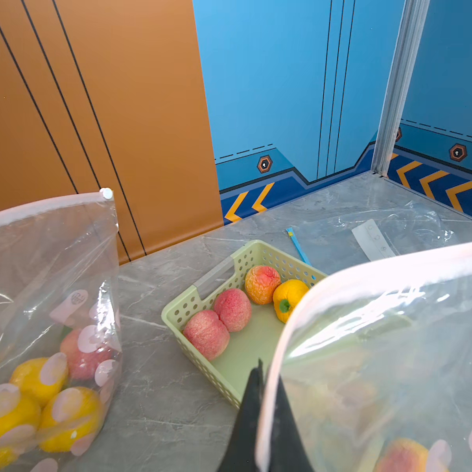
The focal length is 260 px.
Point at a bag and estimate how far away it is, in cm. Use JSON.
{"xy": [8, 282], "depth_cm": 25.3}
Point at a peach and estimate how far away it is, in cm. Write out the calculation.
Location: (205, 331)
Edges: (193, 316), (224, 350)
Apparent size = √((224 − 193)² + (350 − 316)²) = 46 px
True size ≈ 6.3 cm
Distance from the camera = focal length × true size ÷ apparent size = 260 × 6.3 ÷ 46 = 35.6 cm
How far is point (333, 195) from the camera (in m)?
0.782
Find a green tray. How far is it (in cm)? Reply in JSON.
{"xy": [252, 345], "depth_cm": 41.6}
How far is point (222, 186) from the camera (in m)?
0.654
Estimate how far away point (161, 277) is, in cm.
54.1
